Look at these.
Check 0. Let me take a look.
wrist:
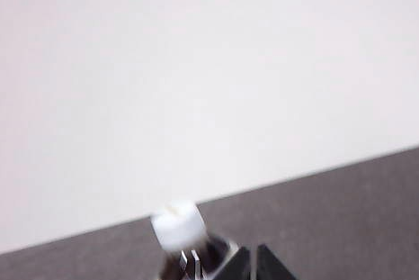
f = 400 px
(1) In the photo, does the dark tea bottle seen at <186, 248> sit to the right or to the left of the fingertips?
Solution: left
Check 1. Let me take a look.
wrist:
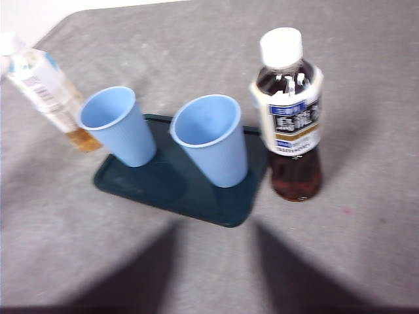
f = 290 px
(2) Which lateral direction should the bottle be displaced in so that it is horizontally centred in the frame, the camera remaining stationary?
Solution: left
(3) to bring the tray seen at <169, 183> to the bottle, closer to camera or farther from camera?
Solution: closer
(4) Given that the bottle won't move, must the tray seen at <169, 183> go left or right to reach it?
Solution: right
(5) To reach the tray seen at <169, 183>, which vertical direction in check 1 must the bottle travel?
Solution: down
